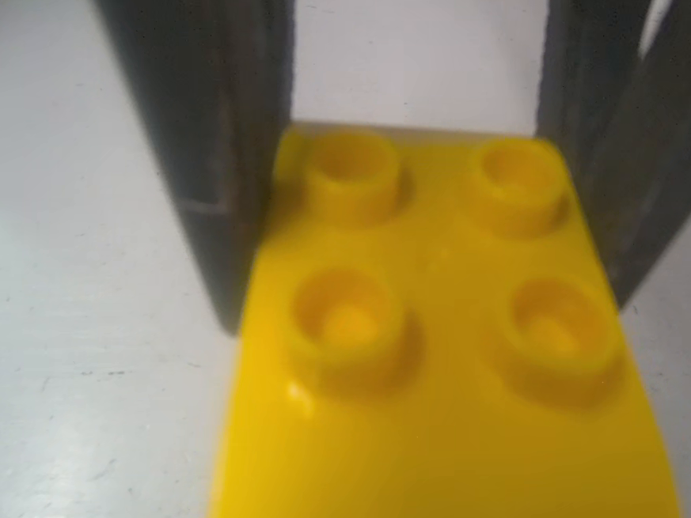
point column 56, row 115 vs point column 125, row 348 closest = point column 125, row 348
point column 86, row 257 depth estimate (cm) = 16.2
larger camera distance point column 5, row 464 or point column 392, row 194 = point column 5, row 464
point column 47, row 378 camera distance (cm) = 13.7
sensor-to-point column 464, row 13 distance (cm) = 30.6
